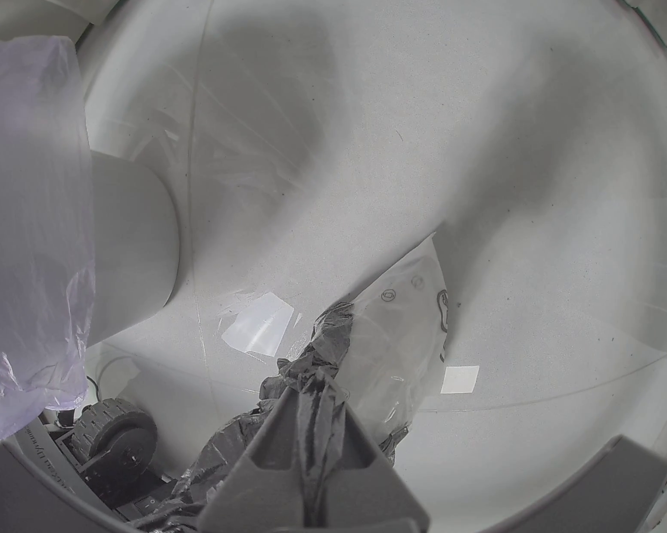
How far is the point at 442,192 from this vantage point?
152 millimetres

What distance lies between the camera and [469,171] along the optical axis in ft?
0.482

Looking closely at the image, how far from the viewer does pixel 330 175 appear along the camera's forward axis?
163 mm

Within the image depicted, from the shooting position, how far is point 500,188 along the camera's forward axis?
0.145m

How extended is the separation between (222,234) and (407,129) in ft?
0.579

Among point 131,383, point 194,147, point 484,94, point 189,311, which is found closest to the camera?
point 484,94

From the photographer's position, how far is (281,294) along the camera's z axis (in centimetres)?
18.2

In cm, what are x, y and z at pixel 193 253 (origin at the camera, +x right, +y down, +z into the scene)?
(-13.6, -1.3, 19.2)

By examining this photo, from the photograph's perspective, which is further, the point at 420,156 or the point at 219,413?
the point at 219,413

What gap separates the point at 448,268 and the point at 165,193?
0.863 feet

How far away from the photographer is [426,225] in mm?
157

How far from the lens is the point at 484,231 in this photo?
15.1 centimetres

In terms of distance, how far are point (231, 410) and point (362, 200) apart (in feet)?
0.843

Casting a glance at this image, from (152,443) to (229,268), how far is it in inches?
13.76

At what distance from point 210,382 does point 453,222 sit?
0.929ft

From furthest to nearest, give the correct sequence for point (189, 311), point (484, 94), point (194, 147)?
point (189, 311) → point (194, 147) → point (484, 94)

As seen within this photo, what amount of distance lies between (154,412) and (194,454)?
94 millimetres

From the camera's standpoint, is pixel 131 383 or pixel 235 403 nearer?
pixel 235 403

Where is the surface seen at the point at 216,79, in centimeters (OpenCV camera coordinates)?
(-11.3, -19.1, 16.4)

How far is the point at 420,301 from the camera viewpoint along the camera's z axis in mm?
128

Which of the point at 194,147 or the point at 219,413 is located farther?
the point at 219,413

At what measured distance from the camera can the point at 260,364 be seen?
0.194 m

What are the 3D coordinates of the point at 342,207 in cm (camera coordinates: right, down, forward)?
(0.7, -4.4, 16.5)
